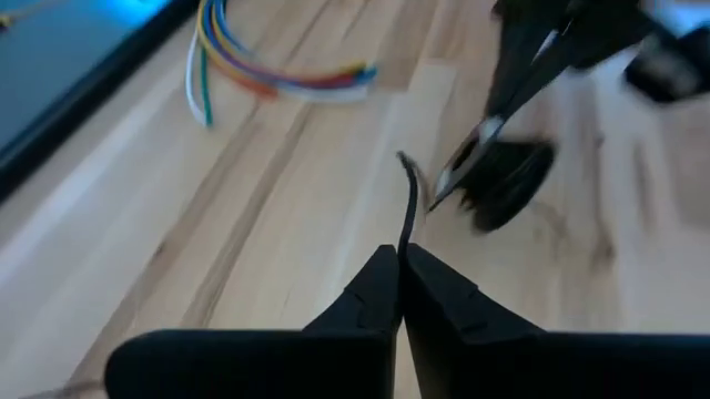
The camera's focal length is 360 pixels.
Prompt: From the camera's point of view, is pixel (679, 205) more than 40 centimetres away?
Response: no

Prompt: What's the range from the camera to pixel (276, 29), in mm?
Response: Estimated at 402 millimetres.

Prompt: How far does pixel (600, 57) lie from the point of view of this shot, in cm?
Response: Approximately 19.9 centimetres.

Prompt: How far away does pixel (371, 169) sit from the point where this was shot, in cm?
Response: Roughly 28.8 centimetres from the viewpoint.

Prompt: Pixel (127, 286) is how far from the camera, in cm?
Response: About 23.8 centimetres from the camera.

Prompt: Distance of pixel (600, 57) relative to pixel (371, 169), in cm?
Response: Estimated: 16.4 centimetres.

